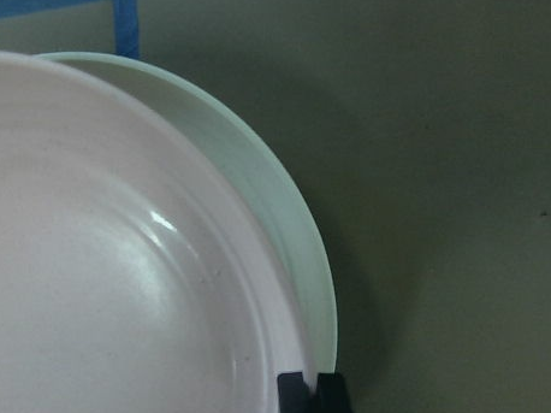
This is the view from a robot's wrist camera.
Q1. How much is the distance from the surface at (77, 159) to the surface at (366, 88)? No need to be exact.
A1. 11 cm

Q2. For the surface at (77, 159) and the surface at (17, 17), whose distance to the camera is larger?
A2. The surface at (17, 17)

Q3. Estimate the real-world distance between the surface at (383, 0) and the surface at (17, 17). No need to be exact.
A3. 15 cm

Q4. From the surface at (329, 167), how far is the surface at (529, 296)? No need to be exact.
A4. 9 cm

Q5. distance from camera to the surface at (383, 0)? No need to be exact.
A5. 21 cm

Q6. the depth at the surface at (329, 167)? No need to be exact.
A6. 22 cm

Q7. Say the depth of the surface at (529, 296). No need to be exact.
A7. 21 cm

